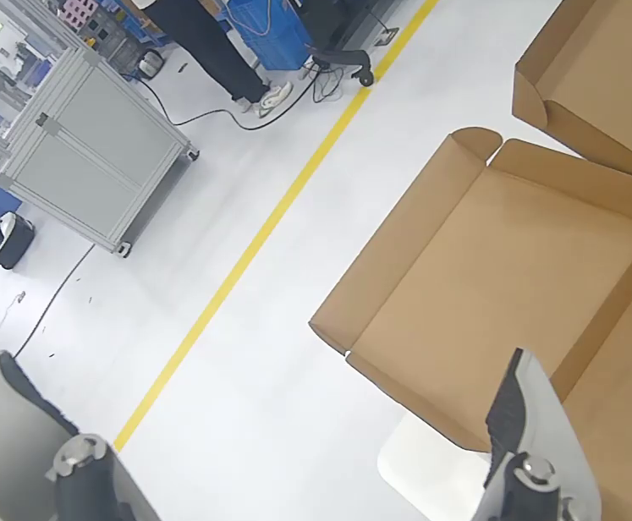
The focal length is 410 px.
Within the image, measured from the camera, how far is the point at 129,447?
167.6cm

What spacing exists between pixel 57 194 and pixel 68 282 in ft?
2.879

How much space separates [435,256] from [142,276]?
2187mm

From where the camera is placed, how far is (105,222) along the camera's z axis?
2501 millimetres

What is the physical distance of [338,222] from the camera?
68.30 inches

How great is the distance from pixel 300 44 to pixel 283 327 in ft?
5.526

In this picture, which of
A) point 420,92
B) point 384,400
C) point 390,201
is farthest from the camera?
point 420,92

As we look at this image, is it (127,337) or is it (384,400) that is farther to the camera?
(127,337)

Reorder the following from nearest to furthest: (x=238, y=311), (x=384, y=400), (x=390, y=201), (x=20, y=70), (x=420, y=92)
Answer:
(x=384, y=400), (x=390, y=201), (x=238, y=311), (x=420, y=92), (x=20, y=70)

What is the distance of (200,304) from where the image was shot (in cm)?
191.6

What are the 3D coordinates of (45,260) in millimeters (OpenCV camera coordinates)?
(-2300, -17, 3404)

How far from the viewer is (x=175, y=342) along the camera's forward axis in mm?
1861

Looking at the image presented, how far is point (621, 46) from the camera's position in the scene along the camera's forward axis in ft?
1.597

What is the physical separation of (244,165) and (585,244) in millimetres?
2150

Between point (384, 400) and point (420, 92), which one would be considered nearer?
point (384, 400)

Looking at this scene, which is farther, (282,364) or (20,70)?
(20,70)

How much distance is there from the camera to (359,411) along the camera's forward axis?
1209mm

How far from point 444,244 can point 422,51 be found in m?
1.850

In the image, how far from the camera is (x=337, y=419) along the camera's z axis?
1.232m

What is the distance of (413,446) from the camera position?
1.596 ft

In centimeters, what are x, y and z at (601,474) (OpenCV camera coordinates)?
(29.6, 21.6, 37.5)

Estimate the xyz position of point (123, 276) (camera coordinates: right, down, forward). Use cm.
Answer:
(-119.4, 9.7, 249.6)

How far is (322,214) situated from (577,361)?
145.1cm
